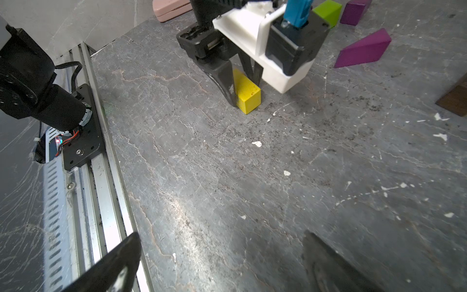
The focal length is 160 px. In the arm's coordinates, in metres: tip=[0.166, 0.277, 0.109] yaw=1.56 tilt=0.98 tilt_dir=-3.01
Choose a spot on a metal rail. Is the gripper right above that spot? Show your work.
Metal rail: at (83, 177)
Spot straight below the gripper: (244, 240)
Gap right in the picture ≈ -0.260 m
Gap up in the picture ≈ 0.083 m
Picture right, in the arm's axes = (cos(yaw), sin(yaw)) = (cos(1.56), sin(1.56)) = (0.011, 1.000)
Picture up, in the arm's axes = (-sin(yaw), cos(yaw)) = (-1.000, 0.011)
Move = gap right · picture right + gap up · picture up = -0.260 · (0.011, 1.000) + 0.083 · (-1.000, 0.011) = (-0.086, -0.259) m
New position = tip + move = (0.166, 0.277) + (-0.086, -0.259) = (0.080, 0.018) m
Length of the move = √((-0.086)² + (-0.259)²) = 0.273 m
Lined up (within 0.02 m)? 0.273 ≥ 0.02, so no
